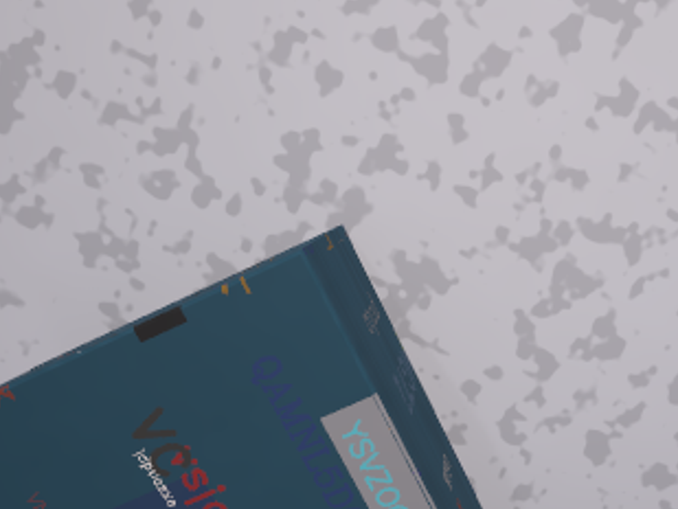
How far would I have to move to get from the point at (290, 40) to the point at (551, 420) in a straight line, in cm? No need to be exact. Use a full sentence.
The point at (290, 40) and the point at (551, 420) sit about 11 cm from each other.
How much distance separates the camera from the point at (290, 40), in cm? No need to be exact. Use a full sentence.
The point at (290, 40) has a depth from the camera of 17 cm.
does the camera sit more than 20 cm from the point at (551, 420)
Nope.
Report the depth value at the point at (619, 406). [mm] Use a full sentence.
Measured from the camera, the point at (619, 406) is 165 mm away.
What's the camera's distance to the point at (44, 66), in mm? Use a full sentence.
Relative to the camera, the point at (44, 66) sits at a depth of 176 mm.
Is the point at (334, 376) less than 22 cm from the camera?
Yep.
